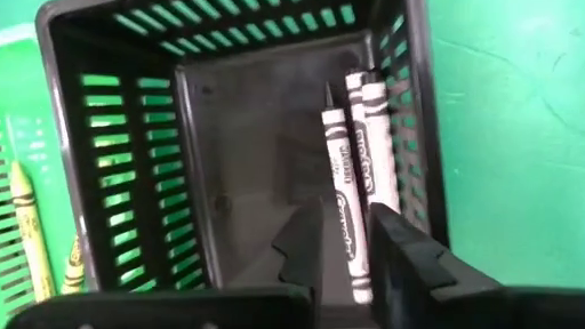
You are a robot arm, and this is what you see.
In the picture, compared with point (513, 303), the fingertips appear higher.
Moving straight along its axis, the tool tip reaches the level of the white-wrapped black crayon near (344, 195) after 28 mm.
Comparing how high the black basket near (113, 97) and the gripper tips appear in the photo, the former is higher.
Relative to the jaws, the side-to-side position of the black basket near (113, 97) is 79 mm to the left.
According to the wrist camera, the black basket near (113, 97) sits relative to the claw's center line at 29 mm up.
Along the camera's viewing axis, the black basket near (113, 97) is 129 mm out.
